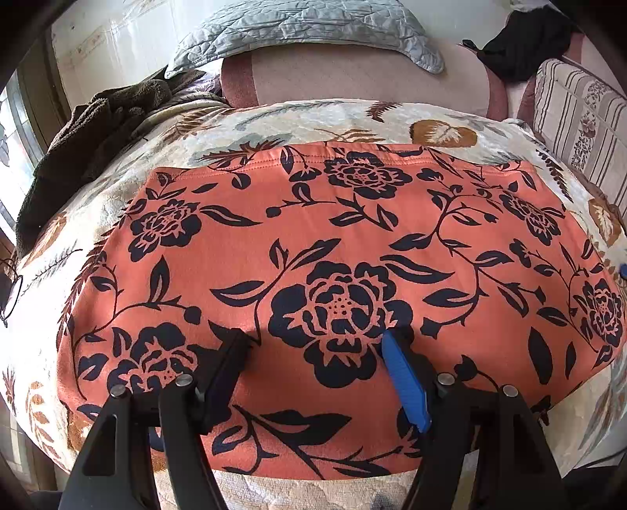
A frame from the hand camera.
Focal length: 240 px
Between the surface at (210, 115) and the orange floral garment at (337, 250), the one closer to the camera is the orange floral garment at (337, 250).
Between the surface at (515, 211) and the surface at (149, 309), the one closer to the camera is the surface at (149, 309).
Between the surface at (147, 280) and the surface at (369, 71), the one closer to the camera is the surface at (147, 280).
Between the surface at (459, 102) and the surface at (442, 403), the one closer to the camera is the surface at (442, 403).
The real-world distance between the orange floral garment at (337, 250) and the surface at (515, 211) is approximately 16.8cm.
The distance of the surface at (147, 280) from the surface at (210, 115) is about 45.9cm.
